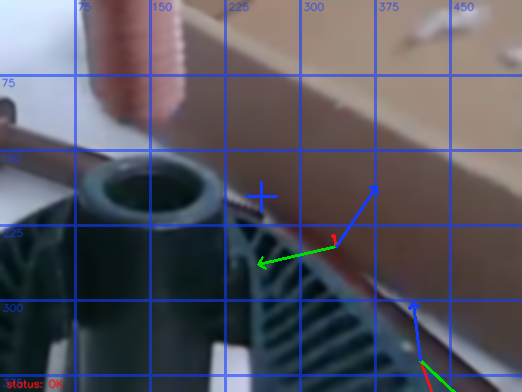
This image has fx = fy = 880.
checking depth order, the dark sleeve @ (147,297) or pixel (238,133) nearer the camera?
the dark sleeve @ (147,297)
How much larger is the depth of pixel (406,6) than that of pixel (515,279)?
0.10 m
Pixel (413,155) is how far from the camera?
0.17 m
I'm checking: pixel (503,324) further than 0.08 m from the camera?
yes
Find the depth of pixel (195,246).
0.12 m
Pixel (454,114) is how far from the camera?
0.24 m
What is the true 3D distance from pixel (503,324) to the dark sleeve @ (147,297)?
0.09 m
